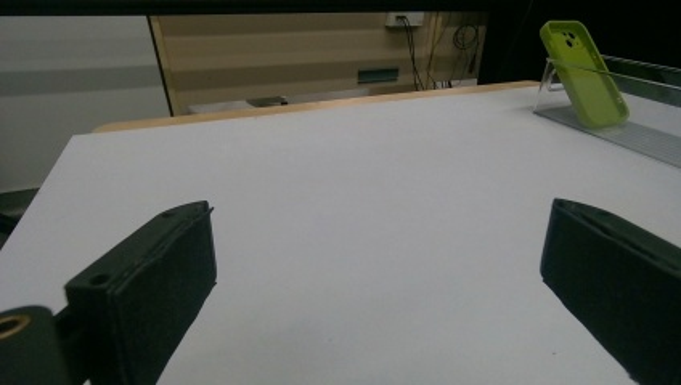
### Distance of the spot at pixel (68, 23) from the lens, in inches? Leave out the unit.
43.3

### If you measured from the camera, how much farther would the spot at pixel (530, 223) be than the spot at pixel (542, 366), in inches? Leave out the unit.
3.8

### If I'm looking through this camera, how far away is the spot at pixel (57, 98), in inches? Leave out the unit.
46.6

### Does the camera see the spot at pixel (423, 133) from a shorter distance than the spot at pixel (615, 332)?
nope

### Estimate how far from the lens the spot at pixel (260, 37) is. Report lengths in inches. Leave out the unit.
53.3

